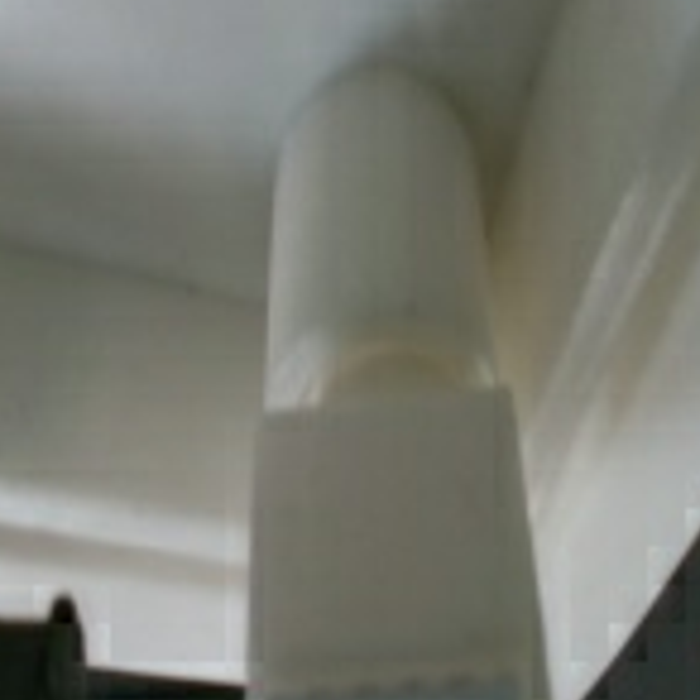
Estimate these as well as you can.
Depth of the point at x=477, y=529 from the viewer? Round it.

It's roughly 8 centimeters from the lens.

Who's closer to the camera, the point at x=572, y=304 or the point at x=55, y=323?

The point at x=572, y=304 is closer.

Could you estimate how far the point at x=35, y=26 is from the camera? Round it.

11 centimeters, roughly.

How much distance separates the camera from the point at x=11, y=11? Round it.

11 centimeters.

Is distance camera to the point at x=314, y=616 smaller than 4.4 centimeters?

no

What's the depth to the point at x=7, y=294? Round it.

That's 12 centimeters.

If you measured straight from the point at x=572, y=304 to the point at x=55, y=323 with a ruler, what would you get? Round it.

Just about 8 centimeters.

